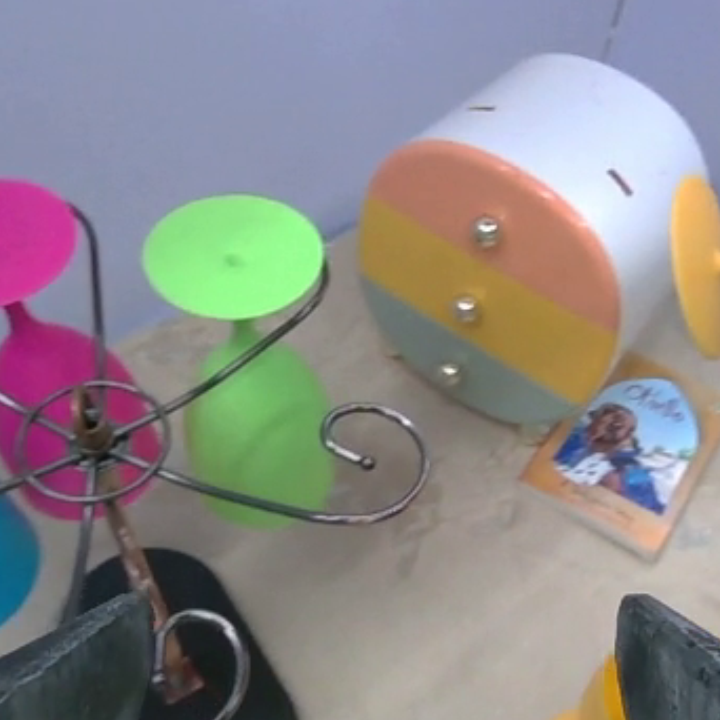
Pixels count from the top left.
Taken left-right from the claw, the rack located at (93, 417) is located 11.6 centimetres left.
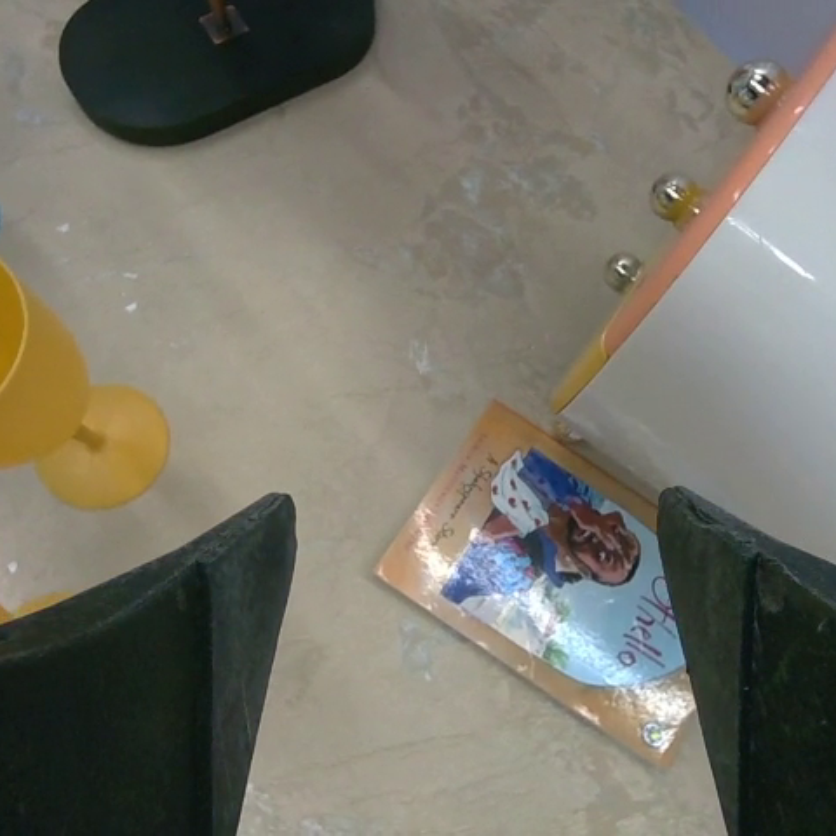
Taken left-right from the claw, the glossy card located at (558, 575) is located 5.0 centimetres right.
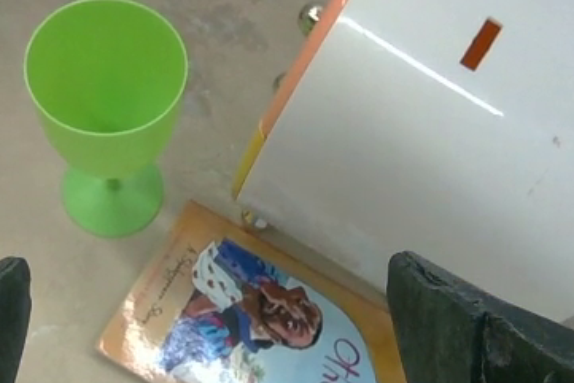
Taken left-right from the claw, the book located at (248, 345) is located 2.9 centimetres right.
